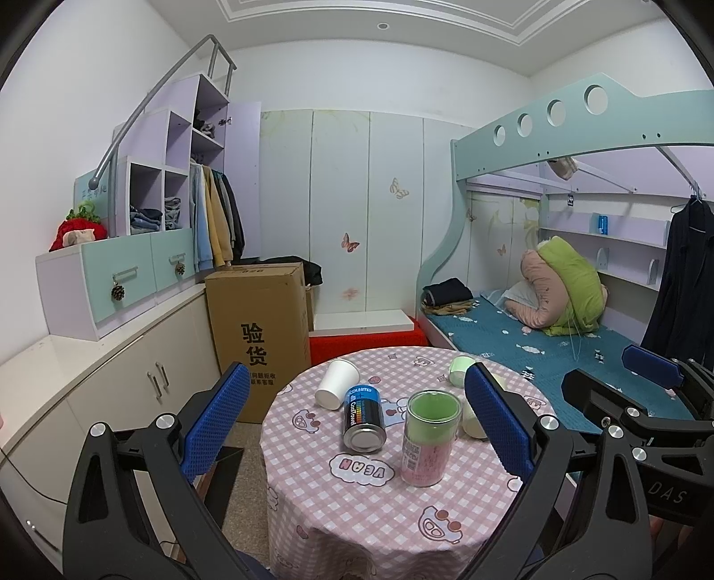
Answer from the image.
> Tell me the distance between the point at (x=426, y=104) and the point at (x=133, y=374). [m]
2.33
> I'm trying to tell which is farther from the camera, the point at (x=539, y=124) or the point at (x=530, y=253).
point at (x=530, y=253)
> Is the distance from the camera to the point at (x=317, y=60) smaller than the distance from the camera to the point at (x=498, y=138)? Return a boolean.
false
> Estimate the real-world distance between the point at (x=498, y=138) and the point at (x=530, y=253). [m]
0.82
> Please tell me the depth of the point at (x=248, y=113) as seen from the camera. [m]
1.50
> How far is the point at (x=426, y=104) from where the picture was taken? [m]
1.71
